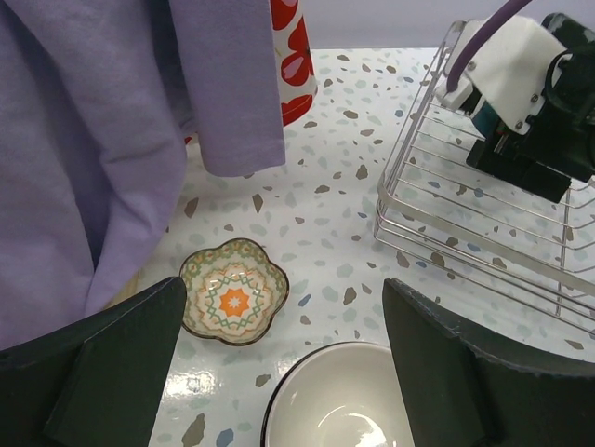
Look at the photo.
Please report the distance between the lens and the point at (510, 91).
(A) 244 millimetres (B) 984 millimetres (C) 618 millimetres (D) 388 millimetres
A
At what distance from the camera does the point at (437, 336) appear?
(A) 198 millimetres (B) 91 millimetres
B
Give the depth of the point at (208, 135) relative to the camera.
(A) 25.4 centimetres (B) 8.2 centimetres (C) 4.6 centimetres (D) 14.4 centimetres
A
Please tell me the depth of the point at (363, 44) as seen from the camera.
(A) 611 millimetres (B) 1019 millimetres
A
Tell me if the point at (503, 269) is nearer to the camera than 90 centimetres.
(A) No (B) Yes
B
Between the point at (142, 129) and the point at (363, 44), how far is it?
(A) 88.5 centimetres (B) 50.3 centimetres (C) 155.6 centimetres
B
